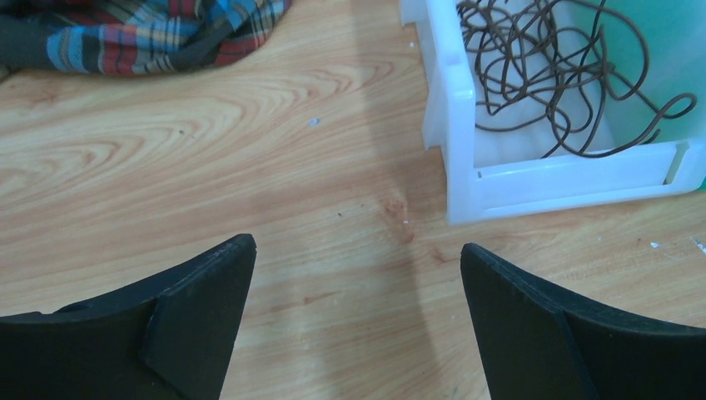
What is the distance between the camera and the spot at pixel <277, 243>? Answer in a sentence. Seen from the camera, the spot at pixel <277, 243> lies at a depth of 20.7 centimeters.
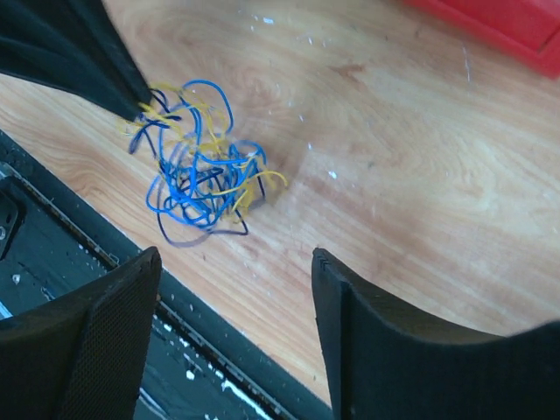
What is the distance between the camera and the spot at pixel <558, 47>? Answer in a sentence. Seen from the camera, the spot at pixel <558, 47> lies at a depth of 18.4 centimeters.
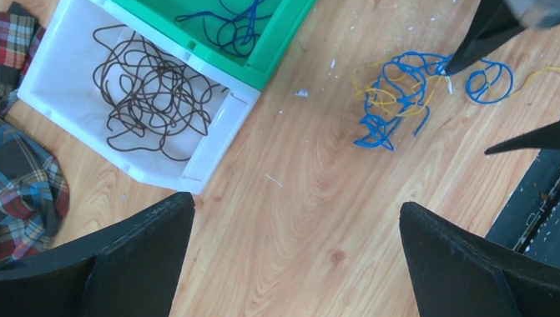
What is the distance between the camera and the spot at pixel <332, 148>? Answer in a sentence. Seen from the camera, the spot at pixel <332, 148> lies at a depth of 36.2 centimeters.
